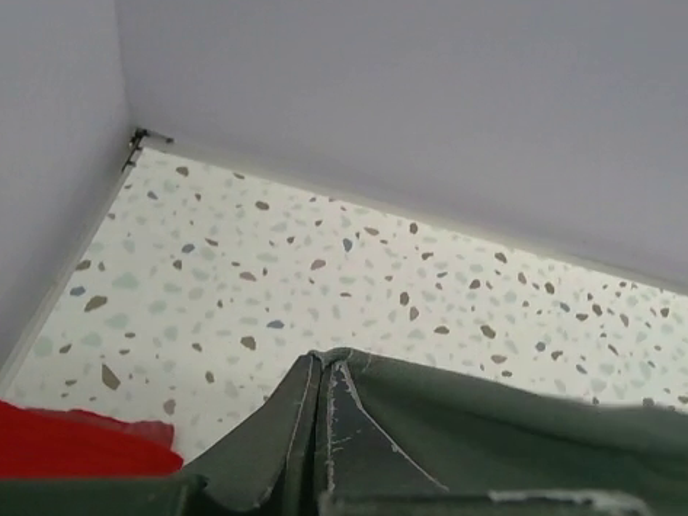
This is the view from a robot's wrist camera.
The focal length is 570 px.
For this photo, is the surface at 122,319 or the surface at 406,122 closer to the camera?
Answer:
surface at 122,319
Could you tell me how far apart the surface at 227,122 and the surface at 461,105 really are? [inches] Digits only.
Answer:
12.0
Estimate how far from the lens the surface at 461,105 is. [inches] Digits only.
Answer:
26.7
